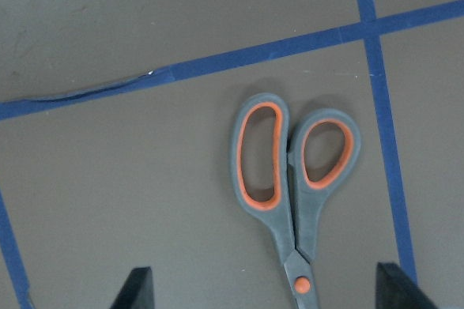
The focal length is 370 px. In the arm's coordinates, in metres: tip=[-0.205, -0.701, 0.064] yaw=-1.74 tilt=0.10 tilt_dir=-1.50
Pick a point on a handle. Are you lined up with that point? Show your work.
Handle: at (273, 212)
Spot straight below the gripper: (244, 225)
Offset right in the image ≈ 0.017 m
Offset up in the image ≈ 0.010 m
Image right, in the arm's axes = (cos(yaw), sin(yaw)) = (cos(-1.74), sin(-1.74)) = (-0.168, -0.986)
Image up, in the arm's axes = (-sin(yaw), cos(yaw)) = (0.986, -0.168)
Move = offset right × image right + offset up × image up = 0.017 × (-0.168, -0.986) + 0.010 × (0.986, -0.168) = (0.007, -0.018) m
New position = tip + move = (-0.205, -0.701) + (0.007, -0.018) = (-0.198, -0.719) m
Distance to move = √(0.007² + (-0.018)²) = 0.019 m
Lined up (within 0.02 m)? 0.019 < 0.02, so yes
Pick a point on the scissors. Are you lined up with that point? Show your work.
Scissors: at (293, 233)
Spot straight below the gripper: (244, 225)
Offset right in the image ≈ 0.030 m
Offset up in the image ≈ -0.005 m
Image right, in the arm's axes = (cos(yaw), sin(yaw)) = (cos(-1.74), sin(-1.74)) = (-0.168, -0.986)
Image up, in the arm's axes = (-sin(yaw), cos(yaw)) = (0.986, -0.168)
Move = offset right × image right + offset up × image up = 0.030 × (-0.168, -0.986) + (-0.005) × (0.986, -0.168) = (-0.010, -0.029) m
New position = tip + move = (-0.205, -0.701) + (-0.010, -0.029) = (-0.215, -0.730) m
Distance to move = √((-0.010)² + (-0.029)²) = 0.031 m
Lined up (within 0.02 m)? 0.031 ≥ 0.02, so no
